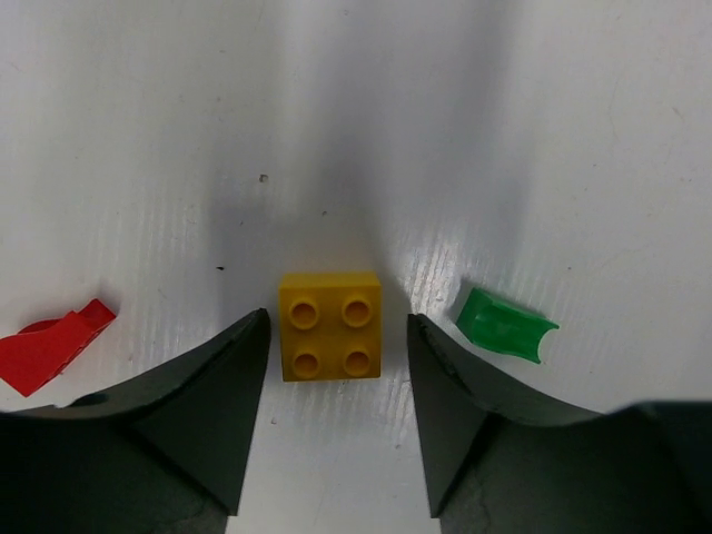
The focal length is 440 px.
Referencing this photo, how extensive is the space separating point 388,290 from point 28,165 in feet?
0.40

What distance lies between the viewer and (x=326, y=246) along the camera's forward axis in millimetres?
148

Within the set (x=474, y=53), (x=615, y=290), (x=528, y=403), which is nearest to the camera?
(x=528, y=403)

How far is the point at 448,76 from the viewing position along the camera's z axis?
139 millimetres

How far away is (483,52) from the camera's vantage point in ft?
0.45

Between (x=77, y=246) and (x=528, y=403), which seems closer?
(x=528, y=403)

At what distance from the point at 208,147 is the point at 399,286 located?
0.256 feet

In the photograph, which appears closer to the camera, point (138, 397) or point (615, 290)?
point (138, 397)

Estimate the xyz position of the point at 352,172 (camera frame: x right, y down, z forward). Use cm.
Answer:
(-0.1, -3.2, 14.3)

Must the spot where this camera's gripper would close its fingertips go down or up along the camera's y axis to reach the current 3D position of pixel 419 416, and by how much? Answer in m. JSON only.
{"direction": "down", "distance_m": 0.024}

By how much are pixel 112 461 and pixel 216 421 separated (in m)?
0.04

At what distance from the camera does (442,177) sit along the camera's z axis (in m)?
0.15

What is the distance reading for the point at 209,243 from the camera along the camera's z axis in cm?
14.4

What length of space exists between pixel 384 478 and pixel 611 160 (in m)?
0.14

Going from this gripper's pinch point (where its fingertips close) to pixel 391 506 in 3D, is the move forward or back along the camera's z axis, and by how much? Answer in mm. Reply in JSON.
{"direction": "forward", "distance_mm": 22}

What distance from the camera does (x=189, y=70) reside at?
0.436 feet

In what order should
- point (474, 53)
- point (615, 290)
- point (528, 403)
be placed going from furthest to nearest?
1. point (615, 290)
2. point (474, 53)
3. point (528, 403)

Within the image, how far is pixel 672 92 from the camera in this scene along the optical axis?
0.478 ft

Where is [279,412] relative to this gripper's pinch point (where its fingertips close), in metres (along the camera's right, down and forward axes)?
(-0.021, 0.034, 0.010)

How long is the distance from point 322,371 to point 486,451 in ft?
0.27

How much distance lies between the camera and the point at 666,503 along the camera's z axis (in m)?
0.03

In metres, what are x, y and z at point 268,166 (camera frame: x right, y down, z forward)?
(-0.028, -0.033, 0.141)

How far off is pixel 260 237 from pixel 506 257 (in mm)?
86

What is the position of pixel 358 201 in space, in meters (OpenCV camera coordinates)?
(0.001, -0.023, 0.145)

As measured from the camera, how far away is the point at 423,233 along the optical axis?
0.490 ft

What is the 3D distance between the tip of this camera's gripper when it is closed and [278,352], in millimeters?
24
